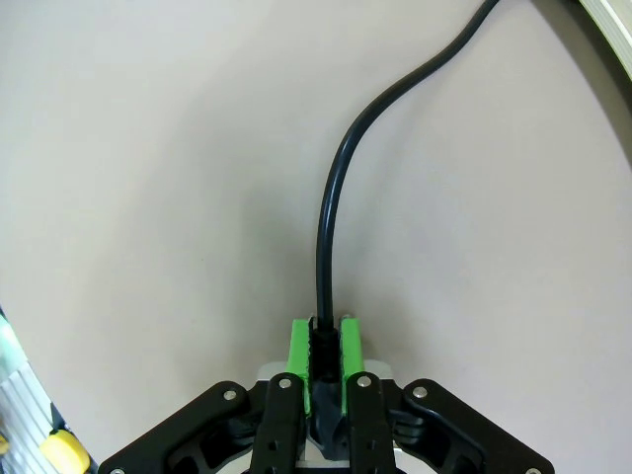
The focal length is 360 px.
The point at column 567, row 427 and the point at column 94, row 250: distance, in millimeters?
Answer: Around 307 millimeters
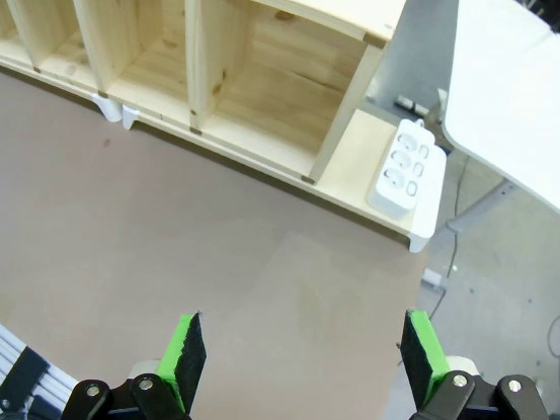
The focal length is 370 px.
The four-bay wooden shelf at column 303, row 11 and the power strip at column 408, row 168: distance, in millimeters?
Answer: Around 327 millimeters
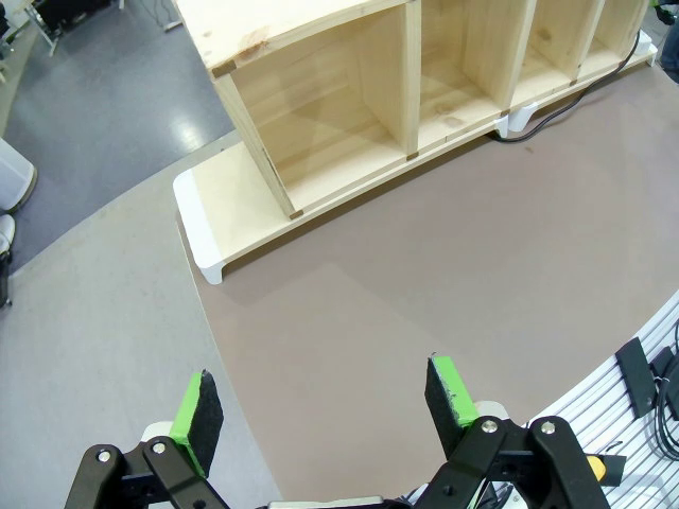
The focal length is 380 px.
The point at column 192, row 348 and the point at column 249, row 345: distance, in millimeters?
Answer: Around 1003 millimeters
